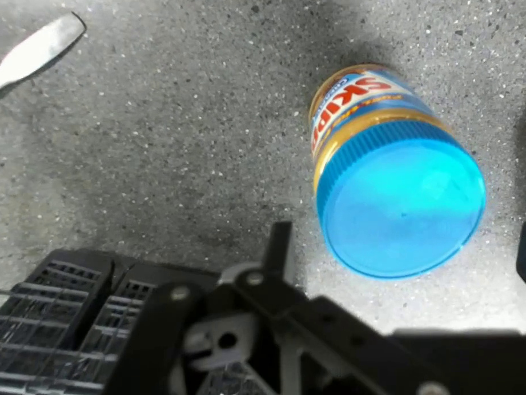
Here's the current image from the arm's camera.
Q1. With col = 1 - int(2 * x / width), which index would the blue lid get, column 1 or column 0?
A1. Column 0

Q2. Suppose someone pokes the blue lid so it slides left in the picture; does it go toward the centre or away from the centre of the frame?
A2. Toward the centre

